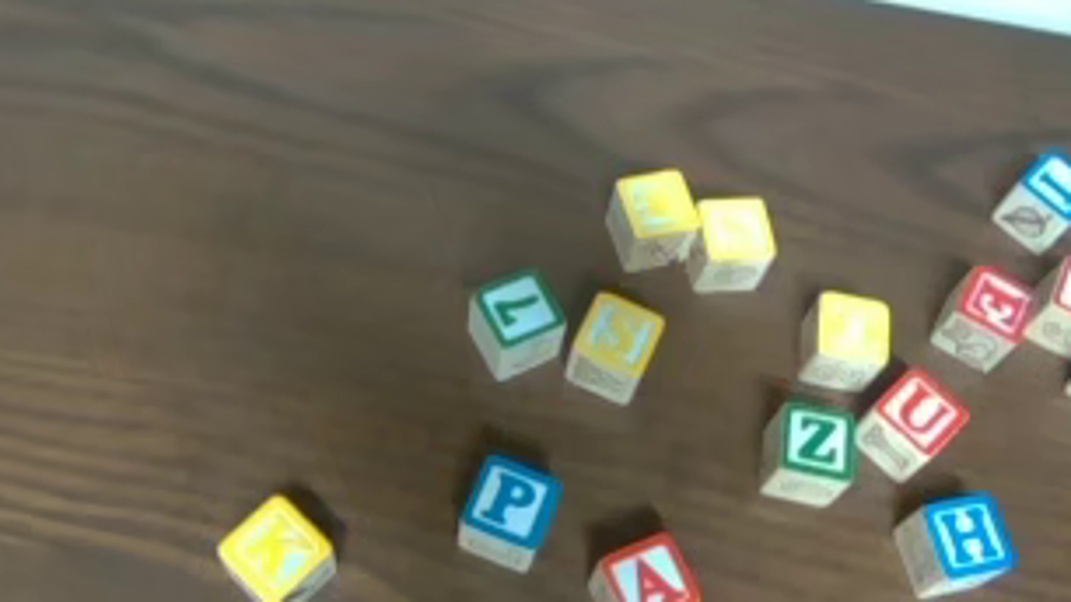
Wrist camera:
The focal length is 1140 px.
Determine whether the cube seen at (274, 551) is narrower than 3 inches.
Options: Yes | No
Yes
